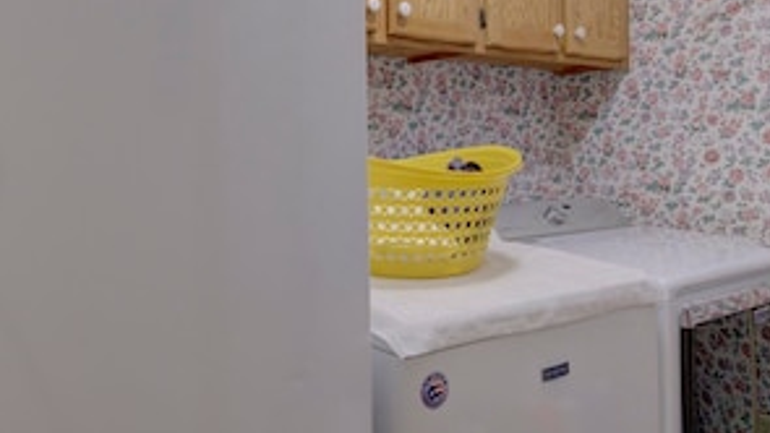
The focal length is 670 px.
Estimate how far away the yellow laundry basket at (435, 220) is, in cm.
133.6
